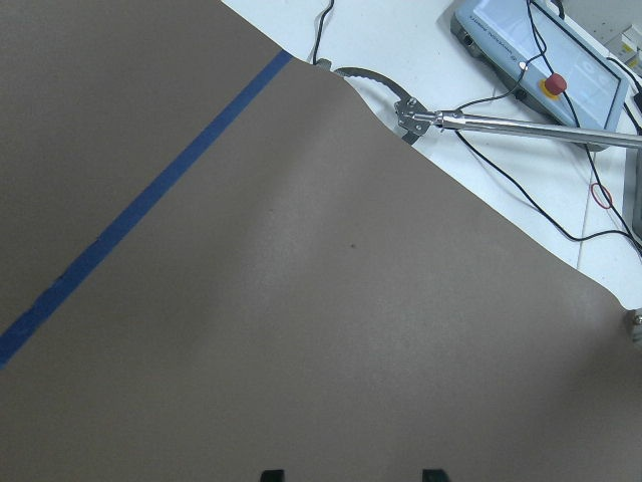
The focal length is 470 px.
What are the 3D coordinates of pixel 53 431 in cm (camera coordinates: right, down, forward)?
(-12.0, 8.4, 20.8)

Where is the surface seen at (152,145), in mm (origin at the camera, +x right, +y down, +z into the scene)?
(-103, -60, 286)

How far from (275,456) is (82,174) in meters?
0.186

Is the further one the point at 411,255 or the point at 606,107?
the point at 606,107

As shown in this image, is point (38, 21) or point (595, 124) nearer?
point (38, 21)

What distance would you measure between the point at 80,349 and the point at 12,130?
0.423 feet

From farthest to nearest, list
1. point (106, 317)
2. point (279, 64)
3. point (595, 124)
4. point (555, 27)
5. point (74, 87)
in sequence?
point (555, 27) > point (595, 124) > point (279, 64) > point (74, 87) > point (106, 317)

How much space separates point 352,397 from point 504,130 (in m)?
0.435

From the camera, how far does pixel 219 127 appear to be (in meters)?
0.312

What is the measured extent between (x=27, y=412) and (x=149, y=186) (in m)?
0.132

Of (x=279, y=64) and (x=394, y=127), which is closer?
(x=279, y=64)

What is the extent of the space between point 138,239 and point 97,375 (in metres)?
0.074

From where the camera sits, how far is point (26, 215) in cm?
24.0

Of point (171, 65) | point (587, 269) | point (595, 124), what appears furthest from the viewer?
point (595, 124)

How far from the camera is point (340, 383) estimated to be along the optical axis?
0.897 feet

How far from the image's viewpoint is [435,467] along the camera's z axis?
10.88 inches

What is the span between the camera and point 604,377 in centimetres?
36.5

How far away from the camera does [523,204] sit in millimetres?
591

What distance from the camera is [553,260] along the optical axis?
39.5 centimetres

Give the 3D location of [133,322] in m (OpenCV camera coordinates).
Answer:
(-0.096, 0.041, 0.240)

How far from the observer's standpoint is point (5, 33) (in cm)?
27.7

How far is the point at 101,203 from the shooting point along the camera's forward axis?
259 millimetres

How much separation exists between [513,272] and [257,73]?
0.820 ft
